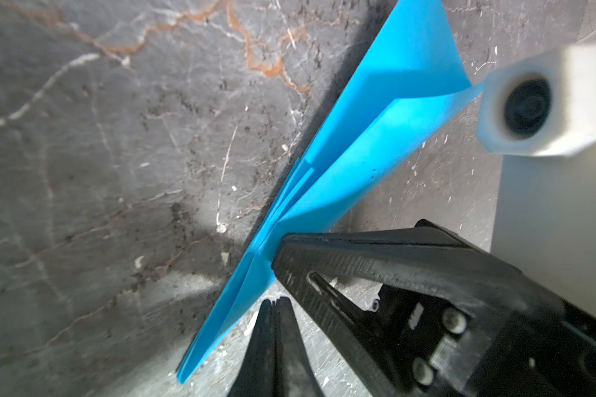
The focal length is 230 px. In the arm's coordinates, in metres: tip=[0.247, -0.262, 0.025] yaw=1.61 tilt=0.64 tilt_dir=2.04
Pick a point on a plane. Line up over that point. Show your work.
Plane: pixel (357, 156)
Where the gripper would land: (259, 299)
Offset right in the image ≈ 0.037 m
Offset up in the image ≈ 0.060 m
Image right, in the arm's axes = (cos(yaw), sin(yaw)) = (cos(1.61), sin(1.61)) = (-0.039, 0.999)
Image up, in the arm's axes = (-sin(yaw), cos(yaw)) = (-0.999, -0.039)
Move = offset right * image right + offset up * image up = 0.037 * (-0.039, 0.999) + 0.060 * (-0.999, -0.039) = (-0.061, 0.035) m
Goal = tip + move = (0.247, -0.262) + (-0.061, 0.035) = (0.186, -0.227) m
Length of the move = sqrt((-0.061)^2 + 0.035^2) = 0.070 m
Lined up before the move (within 0.02 m)? 0.070 >= 0.02, so no
